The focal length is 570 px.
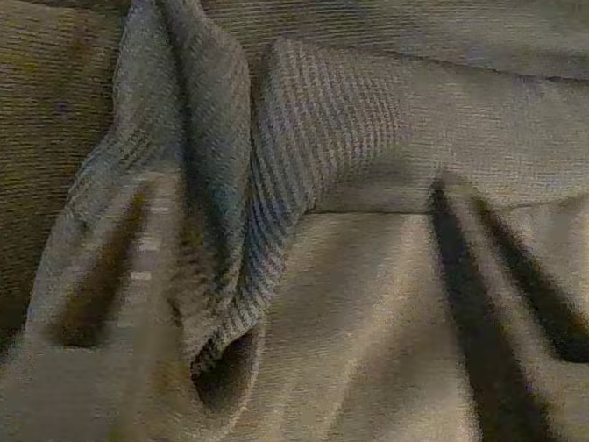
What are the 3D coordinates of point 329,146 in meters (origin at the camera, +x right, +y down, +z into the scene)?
(0.008, -0.017, 0.126)

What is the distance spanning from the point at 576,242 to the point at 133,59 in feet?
0.550

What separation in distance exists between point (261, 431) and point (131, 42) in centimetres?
10.8

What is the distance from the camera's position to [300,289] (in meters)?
0.157

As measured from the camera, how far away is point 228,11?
5.05 inches

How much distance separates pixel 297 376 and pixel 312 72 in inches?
3.30

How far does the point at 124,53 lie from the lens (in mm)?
113

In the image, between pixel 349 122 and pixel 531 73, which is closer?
pixel 349 122

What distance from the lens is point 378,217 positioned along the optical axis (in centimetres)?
16.6

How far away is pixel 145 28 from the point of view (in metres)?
0.114

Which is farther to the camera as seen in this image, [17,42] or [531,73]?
[531,73]

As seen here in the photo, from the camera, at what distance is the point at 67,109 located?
0.114 meters

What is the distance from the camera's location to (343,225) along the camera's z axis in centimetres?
16.1

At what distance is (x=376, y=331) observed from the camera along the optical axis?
0.170 meters

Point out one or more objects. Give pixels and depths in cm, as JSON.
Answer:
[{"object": "ribbed cuff", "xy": [224, 142], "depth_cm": 11.2}]

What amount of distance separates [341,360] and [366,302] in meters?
0.018

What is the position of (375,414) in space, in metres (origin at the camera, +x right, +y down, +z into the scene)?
(0.024, 0.059, 0.177)
